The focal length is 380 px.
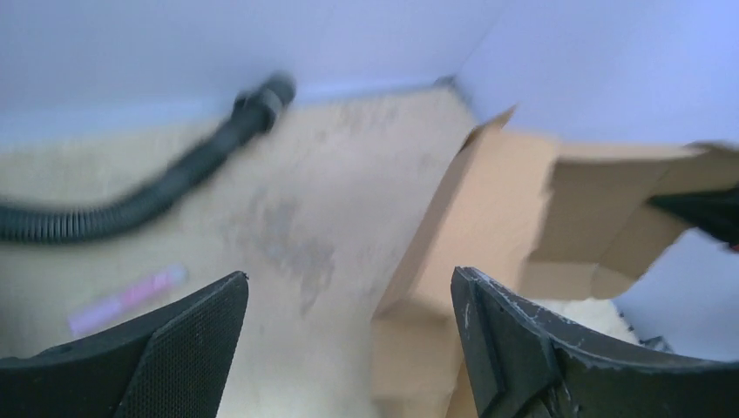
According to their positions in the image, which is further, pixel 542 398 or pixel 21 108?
pixel 21 108

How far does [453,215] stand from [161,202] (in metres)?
0.366

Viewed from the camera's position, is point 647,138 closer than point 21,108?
No

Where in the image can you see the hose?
[174,187]

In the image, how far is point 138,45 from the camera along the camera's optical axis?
46.8 centimetres

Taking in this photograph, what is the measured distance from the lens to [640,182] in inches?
15.95

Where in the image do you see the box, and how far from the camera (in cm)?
[488,218], 27.0 cm

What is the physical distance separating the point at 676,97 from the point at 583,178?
42.0 cm

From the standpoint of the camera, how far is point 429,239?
0.273 metres

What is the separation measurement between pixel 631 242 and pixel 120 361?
0.582 meters

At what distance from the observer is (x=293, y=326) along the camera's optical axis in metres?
0.479

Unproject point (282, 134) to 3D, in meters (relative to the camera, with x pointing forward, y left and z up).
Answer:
(0.632, 0.156, 0.131)

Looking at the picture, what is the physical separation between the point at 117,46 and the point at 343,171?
35.1 cm

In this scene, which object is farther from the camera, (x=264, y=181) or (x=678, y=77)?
(x=678, y=77)

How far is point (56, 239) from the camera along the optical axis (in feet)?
1.303

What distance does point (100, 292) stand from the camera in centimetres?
41.3

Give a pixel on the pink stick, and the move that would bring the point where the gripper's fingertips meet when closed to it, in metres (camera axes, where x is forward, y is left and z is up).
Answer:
(126, 300), offset (0.262, 0.267, -0.074)

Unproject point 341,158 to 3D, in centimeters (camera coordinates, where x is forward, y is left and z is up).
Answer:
(65.7, 6.0, 9.3)

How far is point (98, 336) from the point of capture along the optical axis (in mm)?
81

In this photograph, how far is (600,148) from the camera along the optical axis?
338 mm
